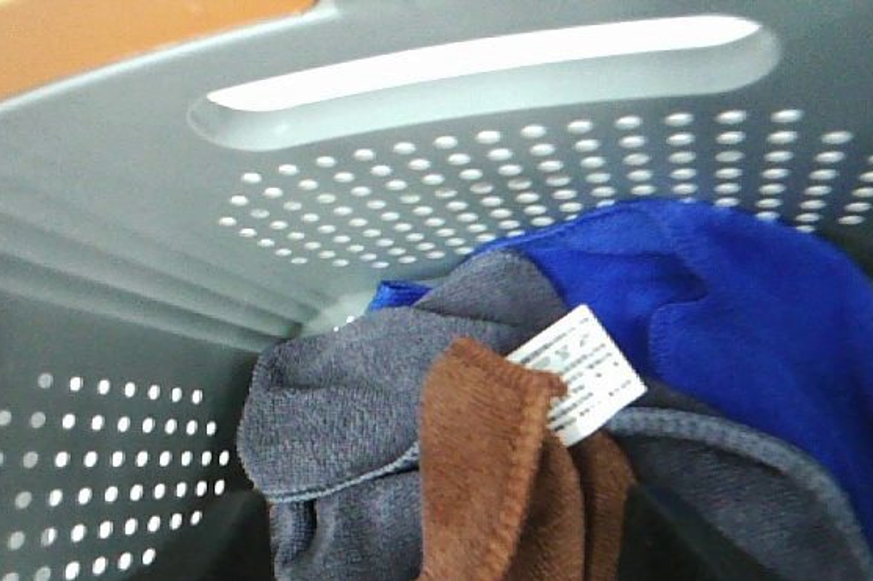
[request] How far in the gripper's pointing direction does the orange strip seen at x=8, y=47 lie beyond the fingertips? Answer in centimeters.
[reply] 4.1
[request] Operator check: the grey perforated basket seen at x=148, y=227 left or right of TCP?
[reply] left
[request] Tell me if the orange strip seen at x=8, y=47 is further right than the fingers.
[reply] no
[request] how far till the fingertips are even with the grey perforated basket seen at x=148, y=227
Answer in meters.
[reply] 0.103
